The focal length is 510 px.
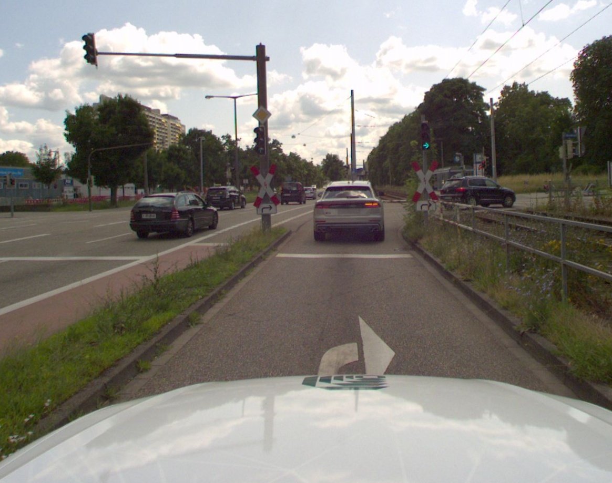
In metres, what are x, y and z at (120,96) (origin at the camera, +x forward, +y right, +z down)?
(53.40, -19.44, -15.09)

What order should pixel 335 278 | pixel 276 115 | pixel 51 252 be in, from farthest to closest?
pixel 276 115 > pixel 51 252 > pixel 335 278

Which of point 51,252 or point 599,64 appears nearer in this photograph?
point 51,252

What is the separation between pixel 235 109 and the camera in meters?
47.8

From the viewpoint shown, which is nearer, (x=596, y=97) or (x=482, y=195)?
(x=482, y=195)

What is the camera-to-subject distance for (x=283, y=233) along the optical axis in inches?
608

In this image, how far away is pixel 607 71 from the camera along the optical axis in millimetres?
56246

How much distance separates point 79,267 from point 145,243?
14.2ft

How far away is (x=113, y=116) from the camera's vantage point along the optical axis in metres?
54.3

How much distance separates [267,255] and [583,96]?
6307 centimetres

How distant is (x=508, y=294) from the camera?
618 cm

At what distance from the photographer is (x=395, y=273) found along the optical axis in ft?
30.4

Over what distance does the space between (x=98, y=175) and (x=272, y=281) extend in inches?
1974

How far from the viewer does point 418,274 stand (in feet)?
29.2

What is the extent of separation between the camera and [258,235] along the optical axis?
14.7 metres

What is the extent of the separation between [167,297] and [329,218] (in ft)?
25.4

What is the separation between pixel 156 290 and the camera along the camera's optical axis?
627 centimetres

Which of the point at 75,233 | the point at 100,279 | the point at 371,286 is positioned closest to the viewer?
the point at 371,286

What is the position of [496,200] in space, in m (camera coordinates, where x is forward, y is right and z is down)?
(25.20, 9.63, -2.06)

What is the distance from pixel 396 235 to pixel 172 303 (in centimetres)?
1044

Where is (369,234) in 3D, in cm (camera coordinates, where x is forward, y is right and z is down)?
(1416, 176, -23)

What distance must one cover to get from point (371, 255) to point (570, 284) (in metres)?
5.74

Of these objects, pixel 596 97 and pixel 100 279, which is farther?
pixel 596 97
